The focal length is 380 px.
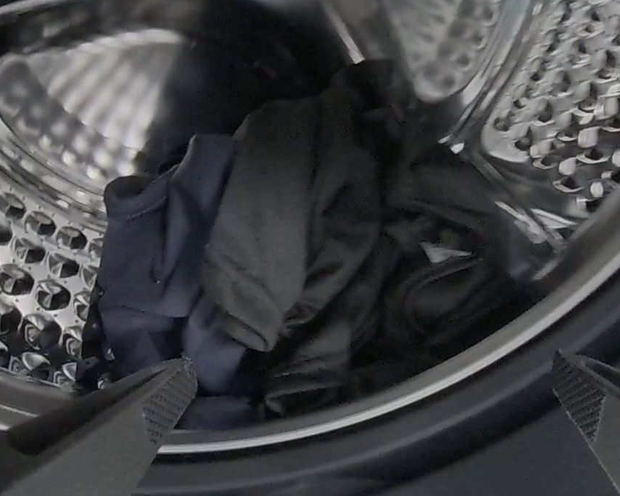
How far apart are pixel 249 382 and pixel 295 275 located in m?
0.051

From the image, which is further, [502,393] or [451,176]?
[451,176]

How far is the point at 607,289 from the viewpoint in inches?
4.67

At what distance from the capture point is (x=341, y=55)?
23.9 centimetres

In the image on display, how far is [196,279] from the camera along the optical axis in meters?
0.156

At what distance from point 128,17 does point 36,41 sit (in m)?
0.072

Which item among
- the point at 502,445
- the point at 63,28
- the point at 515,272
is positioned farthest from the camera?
the point at 63,28

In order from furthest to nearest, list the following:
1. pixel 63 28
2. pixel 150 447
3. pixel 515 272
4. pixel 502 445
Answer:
pixel 63 28, pixel 515 272, pixel 502 445, pixel 150 447

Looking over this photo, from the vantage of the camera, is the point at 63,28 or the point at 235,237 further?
the point at 63,28

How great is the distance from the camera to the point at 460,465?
124mm

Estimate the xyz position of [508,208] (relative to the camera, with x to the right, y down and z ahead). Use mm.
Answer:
(96, -17, 169)

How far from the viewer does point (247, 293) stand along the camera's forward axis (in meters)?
0.149

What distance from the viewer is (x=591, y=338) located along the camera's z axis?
0.388 ft

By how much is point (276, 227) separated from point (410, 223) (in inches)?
2.92

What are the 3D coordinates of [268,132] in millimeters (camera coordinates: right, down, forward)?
(-20, -51, 164)

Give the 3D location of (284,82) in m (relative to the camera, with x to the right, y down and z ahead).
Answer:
(-0.021, -0.116, 0.251)

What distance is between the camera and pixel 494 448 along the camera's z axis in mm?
122

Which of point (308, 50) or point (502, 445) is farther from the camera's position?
point (308, 50)

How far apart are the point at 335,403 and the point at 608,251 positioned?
124 mm

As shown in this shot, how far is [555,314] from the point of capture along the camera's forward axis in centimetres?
13.1

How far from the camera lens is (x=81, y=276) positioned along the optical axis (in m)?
0.261

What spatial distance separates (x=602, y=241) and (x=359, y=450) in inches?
4.85

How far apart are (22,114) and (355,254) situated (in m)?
0.259
